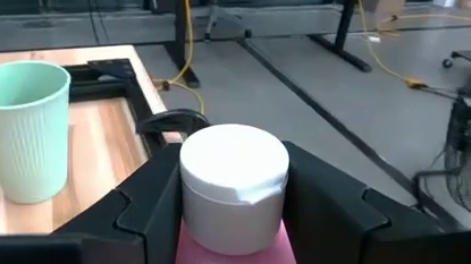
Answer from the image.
Seen from the camera, is the motion left or right when the hand shifts sideways from where the green cup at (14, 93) is to where the white cap at (233, 155) is?
(A) right (B) left
-> A
If a scanner moves across this frame left to right, which of the white cap at (233, 155) or the green cup gets scanned earlier?
(A) the white cap (B) the green cup
-> B
If a label said the green cup is shorter than the white cap at (233, 155), would the label be inaccurate?
(A) yes (B) no
-> A
With one ping from a sonar on the camera, would it pick up the echo off the white cap at (233, 155) after the one off the green cup?
(A) no (B) yes
-> A
Viewing this photo on a small screen that starts at the top and scrolls down, which of the white cap at (233, 155) or the green cup comes into view first?
(A) the white cap (B) the green cup
-> B
If a fog effect that thickens with distance were added to this image, which of the white cap at (233, 155) or the green cup would look more washed out?
(A) the green cup (B) the white cap
-> A
